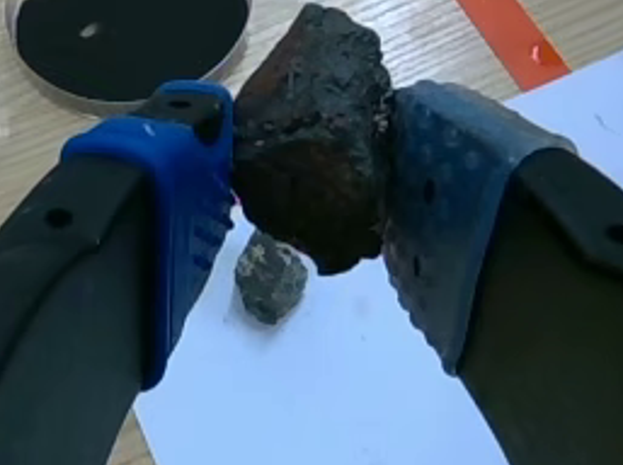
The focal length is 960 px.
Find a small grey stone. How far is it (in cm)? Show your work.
Position in the image: (267, 279)
Edge pixels: (235, 262), (301, 299)
Span in pixels = √((301 − 235)² + (299 − 262)²) = 76 px
True span ≈ 2.3 cm
Depth = focal length × true span ÷ span in pixels = 960 × 2.3 ÷ 76 = 29.1 cm
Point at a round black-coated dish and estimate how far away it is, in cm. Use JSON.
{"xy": [129, 15], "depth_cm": 34.4}
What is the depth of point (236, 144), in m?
0.13
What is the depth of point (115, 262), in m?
0.11
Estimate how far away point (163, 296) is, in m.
0.12
